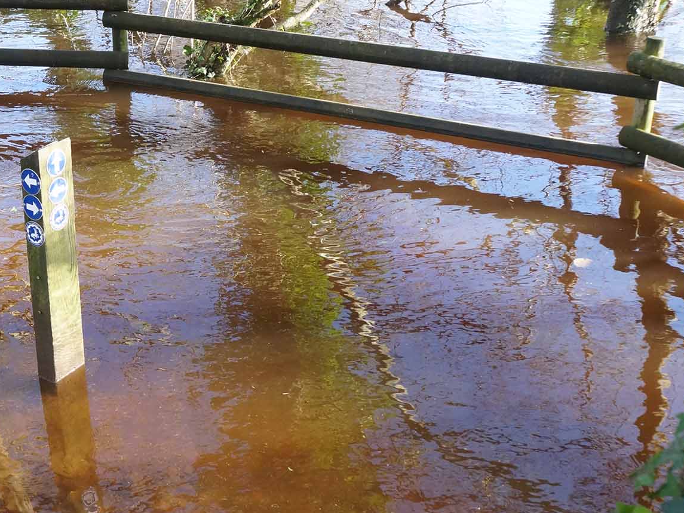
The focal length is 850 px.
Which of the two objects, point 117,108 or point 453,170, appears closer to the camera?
point 453,170

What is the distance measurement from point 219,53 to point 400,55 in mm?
2950

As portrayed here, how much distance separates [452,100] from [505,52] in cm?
248

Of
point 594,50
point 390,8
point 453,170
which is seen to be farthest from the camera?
point 390,8

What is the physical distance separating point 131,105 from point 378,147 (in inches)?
112

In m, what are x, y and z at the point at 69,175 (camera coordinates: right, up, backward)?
(-1.26, 0.37, -3.86)

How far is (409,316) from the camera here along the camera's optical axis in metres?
5.02

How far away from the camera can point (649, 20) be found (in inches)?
507

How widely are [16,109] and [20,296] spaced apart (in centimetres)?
426

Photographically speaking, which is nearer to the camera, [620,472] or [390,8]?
[620,472]

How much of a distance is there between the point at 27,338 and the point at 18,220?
168 centimetres

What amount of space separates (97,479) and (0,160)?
4.34m

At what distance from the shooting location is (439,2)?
15.1 m

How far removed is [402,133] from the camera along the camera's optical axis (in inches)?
327

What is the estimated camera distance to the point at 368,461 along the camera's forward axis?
3.79 metres

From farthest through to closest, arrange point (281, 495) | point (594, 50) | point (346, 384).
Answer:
point (594, 50)
point (346, 384)
point (281, 495)

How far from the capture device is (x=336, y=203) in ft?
21.5

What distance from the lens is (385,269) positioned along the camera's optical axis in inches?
219

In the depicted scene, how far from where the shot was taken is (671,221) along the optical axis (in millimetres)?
6544

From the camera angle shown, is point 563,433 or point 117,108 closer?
point 563,433

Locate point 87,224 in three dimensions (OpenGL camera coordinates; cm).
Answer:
(-184, 23, -601)

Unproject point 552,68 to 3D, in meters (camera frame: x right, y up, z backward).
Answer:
(1.77, 1.59, -7.32)

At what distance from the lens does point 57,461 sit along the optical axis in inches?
145
